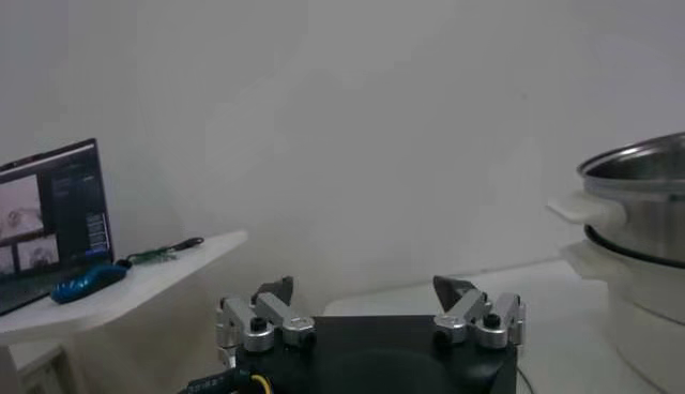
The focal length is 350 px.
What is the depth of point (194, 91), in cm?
76.3
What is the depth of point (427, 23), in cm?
65.4
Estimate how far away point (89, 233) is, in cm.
68.0
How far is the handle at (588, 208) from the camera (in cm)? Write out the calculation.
Physical size ≈ 8.1 cm
Opposite edges: (548, 202), (626, 215)
Apparent size = √((626 - 548)² + (215 - 202)²) = 79 px
Depth = focal length × physical size / apparent size = 350 × 8.1 / 79 = 35.9 cm
